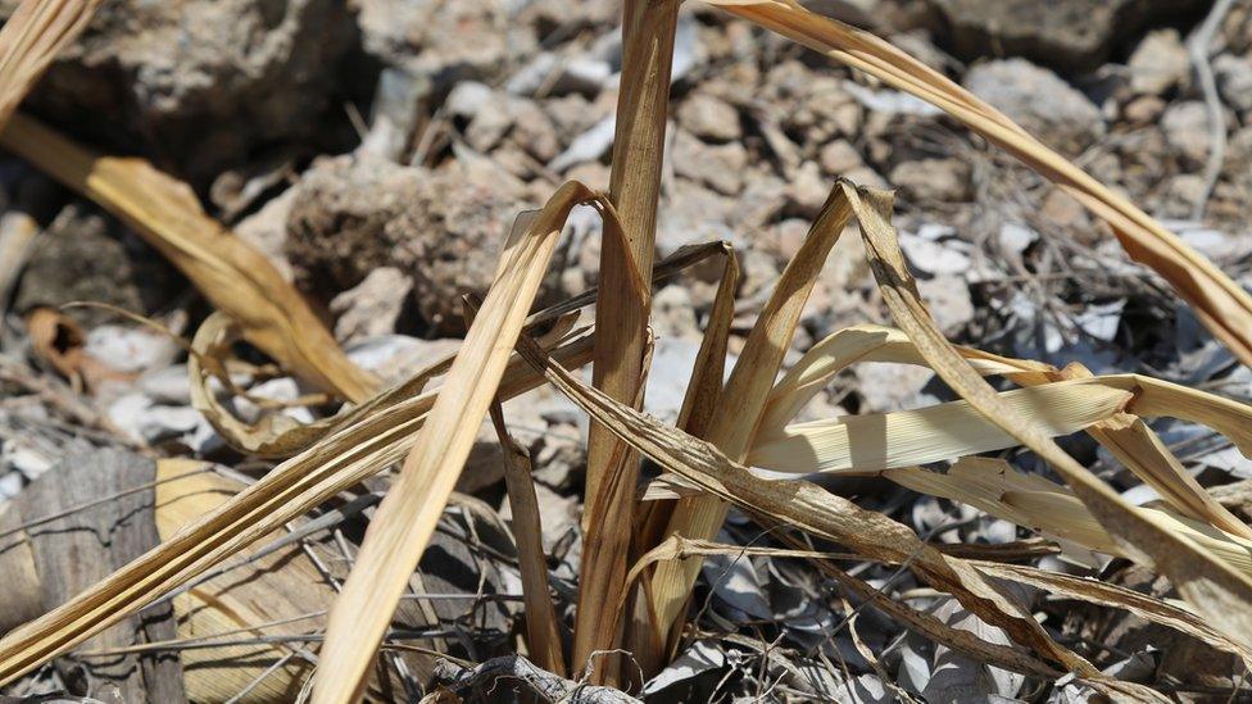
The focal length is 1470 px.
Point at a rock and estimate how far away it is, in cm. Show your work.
Location: (400, 228)
Edge pixels: (287, 218), (503, 239)
Span in pixels = sqrt((503 - 287)^2 + (239 - 218)^2) = 217 px
Physical span ≈ 9.0 cm
Distance from the camera = focal length * physical span / span in pixels = 1470 * 9.0 / 217 = 61.0 cm
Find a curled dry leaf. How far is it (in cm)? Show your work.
Location: (819, 518)
Edge pixels: (521, 349), (1157, 698)
Span in pixels = sqrt((1157 - 521)^2 + (698 - 349)^2) = 725 px
Physical span ≈ 17.8 cm
Distance from the camera = focal length * physical span / span in pixels = 1470 * 17.8 / 725 = 36.1 cm
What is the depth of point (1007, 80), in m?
0.704
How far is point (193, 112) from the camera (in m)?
0.662
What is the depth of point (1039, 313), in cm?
53.5
